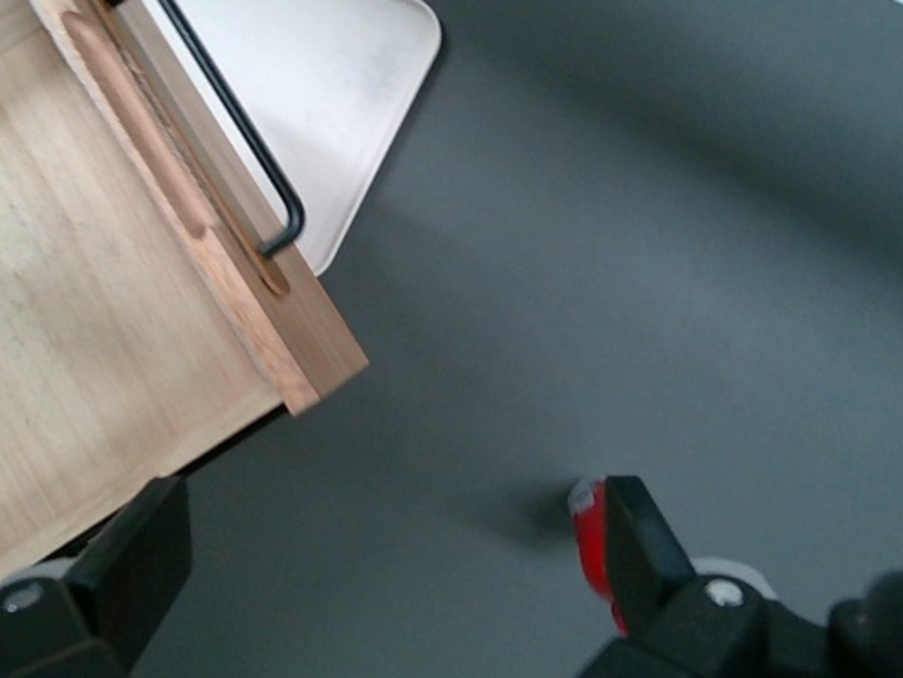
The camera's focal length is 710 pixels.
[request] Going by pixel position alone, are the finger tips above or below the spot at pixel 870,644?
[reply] The finger tips appear above the spot at pixel 870,644 in the shot.
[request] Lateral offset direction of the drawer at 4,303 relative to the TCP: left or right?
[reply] From what I can see, left.
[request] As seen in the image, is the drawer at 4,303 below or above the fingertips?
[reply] In the image, the drawer at 4,303 is above the fingertips.
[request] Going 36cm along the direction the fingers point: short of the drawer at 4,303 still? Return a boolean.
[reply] False
